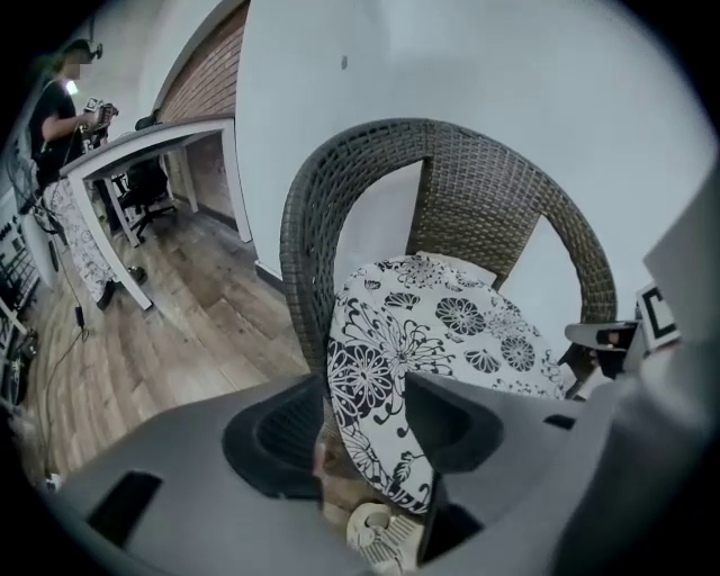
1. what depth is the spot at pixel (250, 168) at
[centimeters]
40.3 centimeters.
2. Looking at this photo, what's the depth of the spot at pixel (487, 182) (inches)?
9.8 inches.
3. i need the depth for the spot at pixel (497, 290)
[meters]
0.336 meters.
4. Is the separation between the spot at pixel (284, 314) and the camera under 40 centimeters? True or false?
False.
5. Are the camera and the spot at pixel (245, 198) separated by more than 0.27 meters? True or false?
True.
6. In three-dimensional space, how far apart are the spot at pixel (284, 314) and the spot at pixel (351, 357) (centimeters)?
57.4 centimeters.
